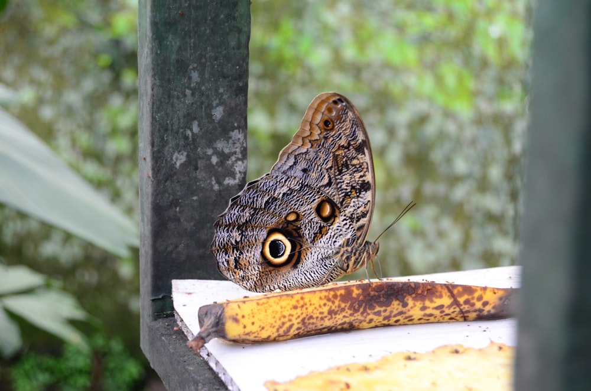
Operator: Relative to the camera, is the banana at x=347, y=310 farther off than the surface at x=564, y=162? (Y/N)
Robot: Y
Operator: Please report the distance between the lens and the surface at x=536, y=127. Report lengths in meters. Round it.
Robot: 0.25 m
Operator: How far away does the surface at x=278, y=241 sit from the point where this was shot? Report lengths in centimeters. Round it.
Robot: 49 cm
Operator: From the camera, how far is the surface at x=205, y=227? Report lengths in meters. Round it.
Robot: 0.49 m
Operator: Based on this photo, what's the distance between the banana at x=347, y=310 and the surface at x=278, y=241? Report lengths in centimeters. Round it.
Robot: 7 cm
